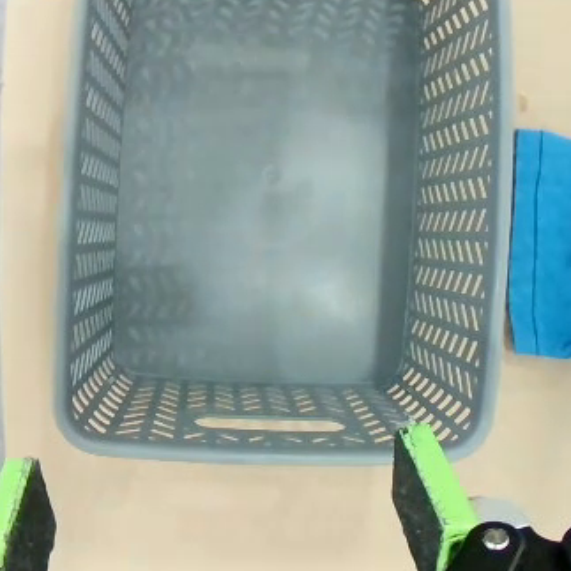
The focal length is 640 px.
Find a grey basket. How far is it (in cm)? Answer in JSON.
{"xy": [290, 184], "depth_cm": 42.1}
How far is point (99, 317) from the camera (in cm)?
37.5
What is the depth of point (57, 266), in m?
0.30
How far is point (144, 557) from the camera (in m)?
0.44
